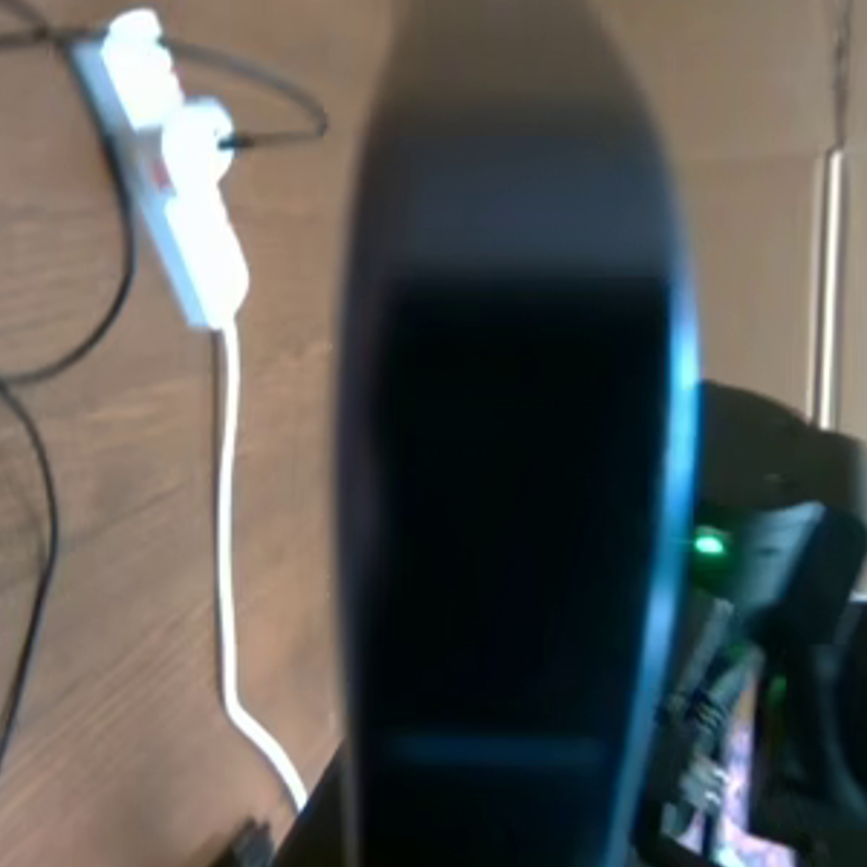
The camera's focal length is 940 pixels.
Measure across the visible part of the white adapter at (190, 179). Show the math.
Actual size ≈ 20.0 cm
Edges: (119, 18), (242, 296)
Size in pixels = sqrt((242 - 119)^2 + (296 - 18)^2) = 304 px
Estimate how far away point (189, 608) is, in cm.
67.6
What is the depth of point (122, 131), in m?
0.565
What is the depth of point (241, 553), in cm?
74.2
